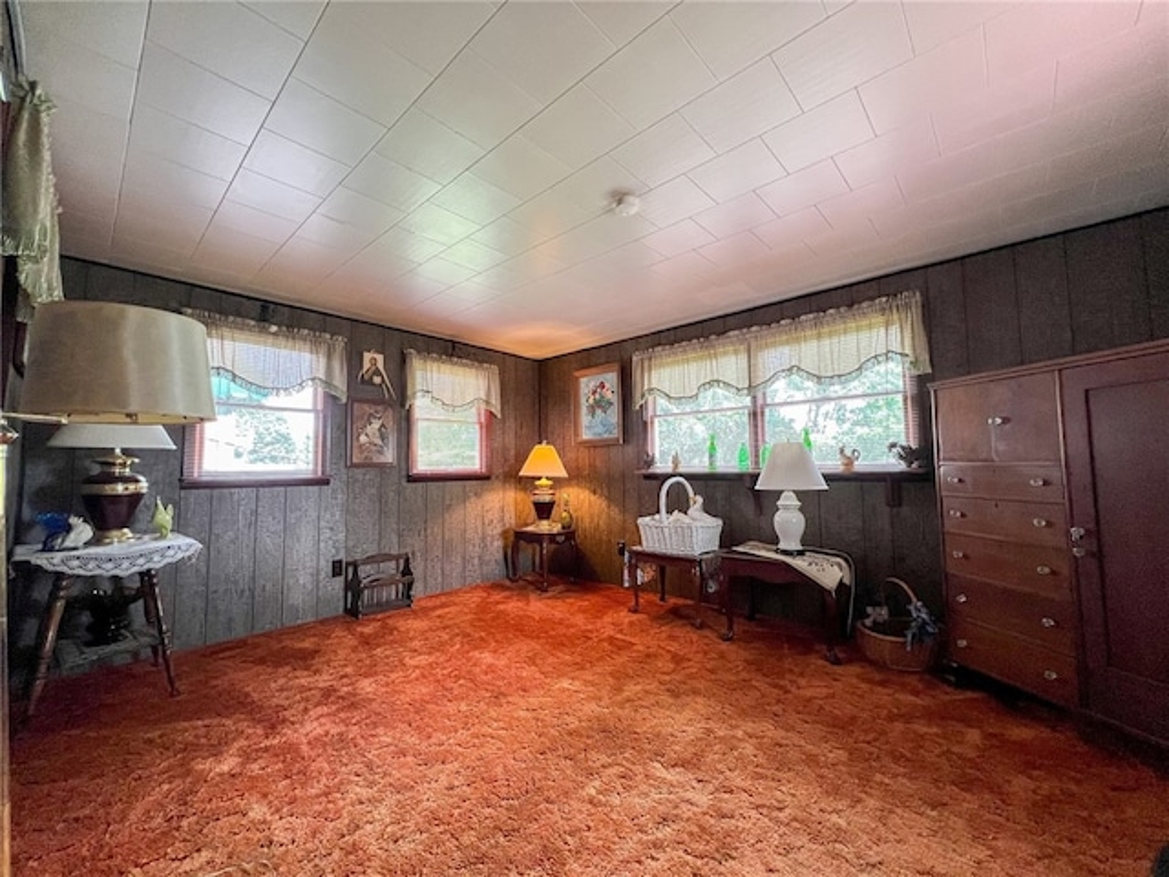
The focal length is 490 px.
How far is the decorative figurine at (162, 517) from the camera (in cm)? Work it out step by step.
Edges: (161, 497), (159, 537)
True span: about 20.8 cm
Span in the image = sqrt((161 - 159)^2 + (537 - 497)^2) = 40 px
Depth = focal length * true span / span in the image = 490 * 20.8 / 40 = 254.8 cm
